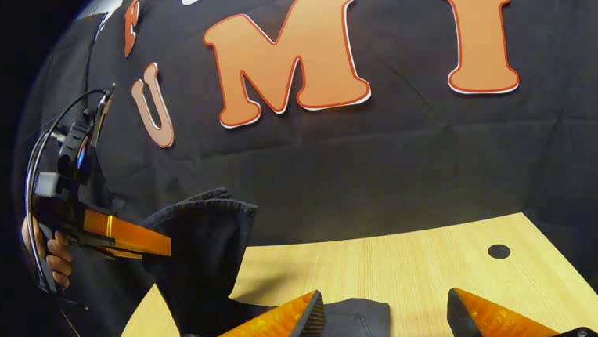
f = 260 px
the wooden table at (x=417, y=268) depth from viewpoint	45.1 cm.
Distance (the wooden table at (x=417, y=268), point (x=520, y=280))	22.8 cm.
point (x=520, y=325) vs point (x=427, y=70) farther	Point (x=427, y=70).
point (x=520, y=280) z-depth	28.8 cm.
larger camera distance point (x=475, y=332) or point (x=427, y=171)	Point (x=427, y=171).
